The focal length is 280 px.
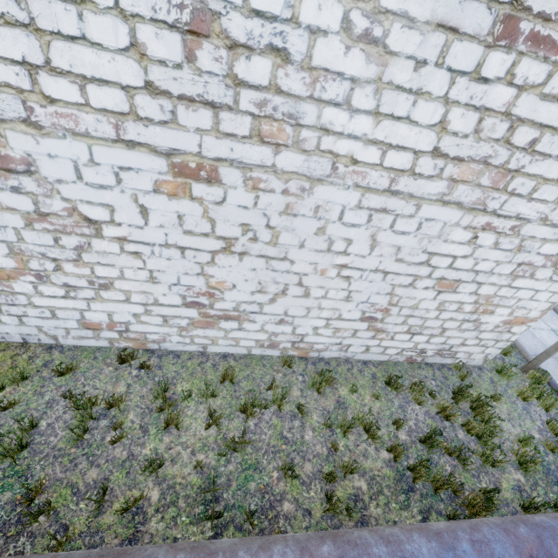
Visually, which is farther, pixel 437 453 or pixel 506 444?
pixel 506 444

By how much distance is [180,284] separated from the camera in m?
4.28

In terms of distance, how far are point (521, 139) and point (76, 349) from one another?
7.26 meters

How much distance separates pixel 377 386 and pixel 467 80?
5.07 metres

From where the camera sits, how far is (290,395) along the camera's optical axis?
16.8 ft

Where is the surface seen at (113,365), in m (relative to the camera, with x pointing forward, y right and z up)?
(4.86, -2.88, -1.51)

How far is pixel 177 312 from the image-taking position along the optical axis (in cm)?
467

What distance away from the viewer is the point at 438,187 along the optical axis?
3.58m

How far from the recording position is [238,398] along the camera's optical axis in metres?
4.88

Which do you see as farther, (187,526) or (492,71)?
(187,526)

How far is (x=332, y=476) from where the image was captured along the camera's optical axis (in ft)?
13.3

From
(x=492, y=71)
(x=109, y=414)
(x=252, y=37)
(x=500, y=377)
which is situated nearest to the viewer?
(x=252, y=37)

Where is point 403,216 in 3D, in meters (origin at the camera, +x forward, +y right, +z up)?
(3.83, 1.70, 0.86)

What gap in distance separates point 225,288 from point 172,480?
2757mm

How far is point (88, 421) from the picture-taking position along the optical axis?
4148 millimetres

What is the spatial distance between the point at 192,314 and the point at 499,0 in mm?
5112

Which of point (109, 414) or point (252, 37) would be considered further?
point (109, 414)

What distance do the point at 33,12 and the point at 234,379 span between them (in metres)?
4.90

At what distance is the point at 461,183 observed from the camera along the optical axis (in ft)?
11.7

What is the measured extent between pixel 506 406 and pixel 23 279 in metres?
9.14

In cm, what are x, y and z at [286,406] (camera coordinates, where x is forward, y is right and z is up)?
(495, 13, -227)

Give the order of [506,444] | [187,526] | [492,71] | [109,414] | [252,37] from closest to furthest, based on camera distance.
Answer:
1. [252,37]
2. [492,71]
3. [187,526]
4. [109,414]
5. [506,444]

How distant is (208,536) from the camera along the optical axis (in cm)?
348
